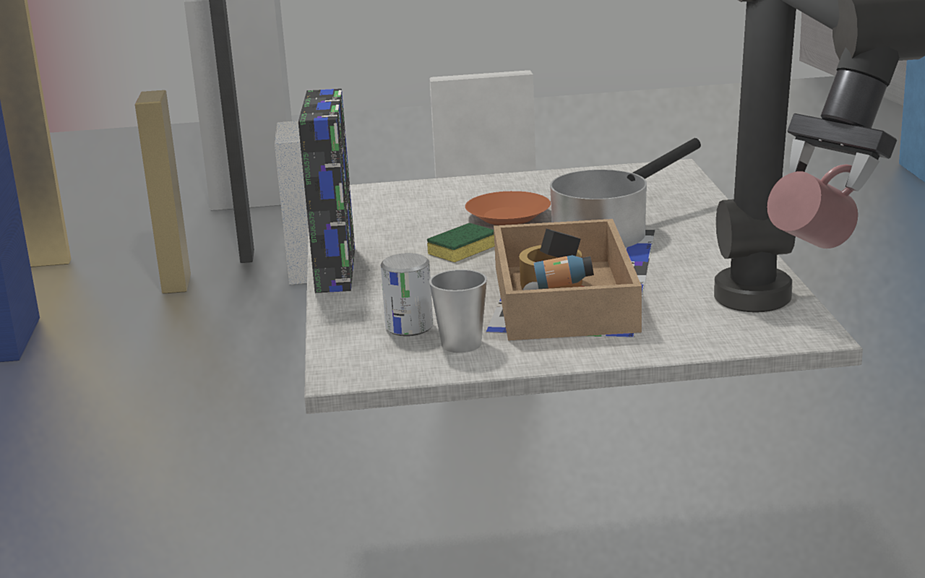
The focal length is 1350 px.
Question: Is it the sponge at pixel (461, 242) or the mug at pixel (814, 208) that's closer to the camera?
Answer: The mug, it seems.

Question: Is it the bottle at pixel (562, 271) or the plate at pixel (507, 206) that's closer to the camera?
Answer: The bottle, it seems.

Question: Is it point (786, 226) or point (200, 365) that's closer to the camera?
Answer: Point (786, 226), it seems.

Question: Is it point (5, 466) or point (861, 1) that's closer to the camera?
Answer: Point (861, 1), it seems.

